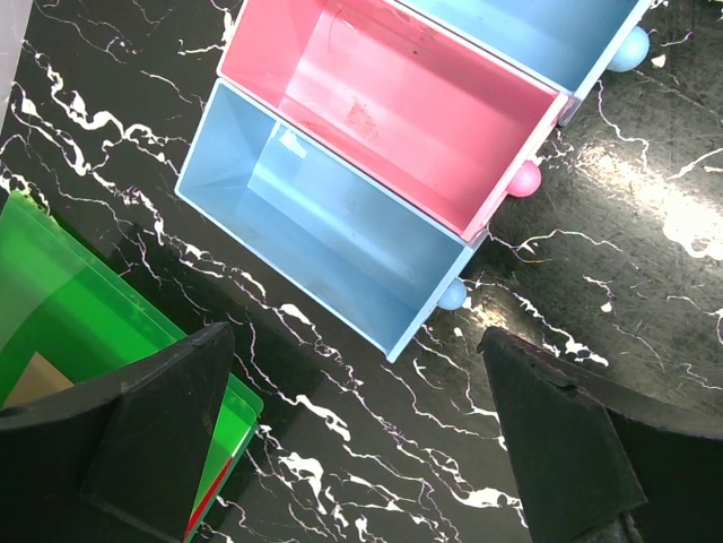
**Along the viewing direction, how far away is the pink bin at 395,102? Reply in plain English.**
I'd say 11.0in.

**Estimate depth: point 451,518. Reply in plain English.**
12.6in.

**Please report how much more distance separates the camera from point 182,50 than from point 380,335. Reply in plain English.**
3.4in more distance.

**Along the viewing direction, how far away is point 183,103? Reply in plain English.**
Somewhere near 13.3in.

**Guess how far point 180,505 is from the lens. Reply in plain English.**
Approximately 4.2in.

**What margin of depth does point 29,301 have over point 106,50? Reply in plain English.**
Point 29,301 is 2.8in farther back.

